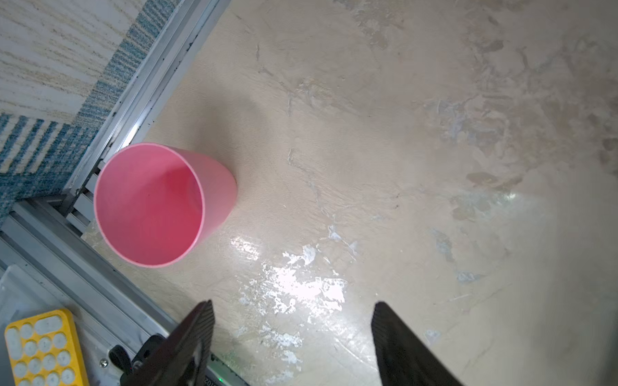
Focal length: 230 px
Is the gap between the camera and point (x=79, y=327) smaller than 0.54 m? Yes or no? yes
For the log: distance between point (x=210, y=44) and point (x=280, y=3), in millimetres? 83 mm
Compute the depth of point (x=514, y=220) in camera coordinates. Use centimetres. 24.9 cm
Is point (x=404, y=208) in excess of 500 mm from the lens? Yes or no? no
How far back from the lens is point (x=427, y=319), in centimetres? 26.0 cm
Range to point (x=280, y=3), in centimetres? 22.9 cm
